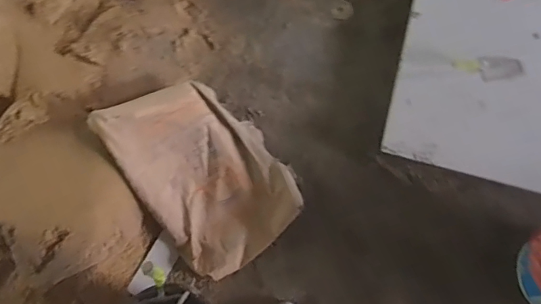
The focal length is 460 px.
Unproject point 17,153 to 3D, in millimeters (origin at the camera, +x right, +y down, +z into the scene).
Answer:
(-791, 1, 1463)

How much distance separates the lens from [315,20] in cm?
181.5

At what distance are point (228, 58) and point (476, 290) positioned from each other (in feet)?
3.927

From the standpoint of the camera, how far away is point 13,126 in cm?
149.0

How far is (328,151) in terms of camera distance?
165.5 cm

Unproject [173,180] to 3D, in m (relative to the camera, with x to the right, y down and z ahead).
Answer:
(-0.318, 0.093, 1.529)

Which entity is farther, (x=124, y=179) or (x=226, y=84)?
(x=226, y=84)

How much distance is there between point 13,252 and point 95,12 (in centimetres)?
86.4

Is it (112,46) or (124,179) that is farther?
(112,46)

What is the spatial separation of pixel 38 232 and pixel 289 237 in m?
0.780

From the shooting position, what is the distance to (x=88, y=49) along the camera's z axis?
1.656 m

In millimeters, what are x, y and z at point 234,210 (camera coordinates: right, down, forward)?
(-120, 194, 1556)

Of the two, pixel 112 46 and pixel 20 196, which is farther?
pixel 112 46

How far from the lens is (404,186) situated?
1.572m

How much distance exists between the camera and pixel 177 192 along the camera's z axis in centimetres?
152.9

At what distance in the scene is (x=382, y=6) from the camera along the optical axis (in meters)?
1.731

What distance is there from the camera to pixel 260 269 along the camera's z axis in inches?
60.25

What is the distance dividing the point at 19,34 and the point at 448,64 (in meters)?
1.529

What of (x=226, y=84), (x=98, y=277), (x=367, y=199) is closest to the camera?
(x=98, y=277)

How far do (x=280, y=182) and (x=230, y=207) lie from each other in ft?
0.622

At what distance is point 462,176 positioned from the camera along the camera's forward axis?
5.020 ft

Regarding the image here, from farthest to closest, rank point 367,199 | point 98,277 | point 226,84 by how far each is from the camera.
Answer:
point 226,84
point 367,199
point 98,277

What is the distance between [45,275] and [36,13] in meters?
0.915
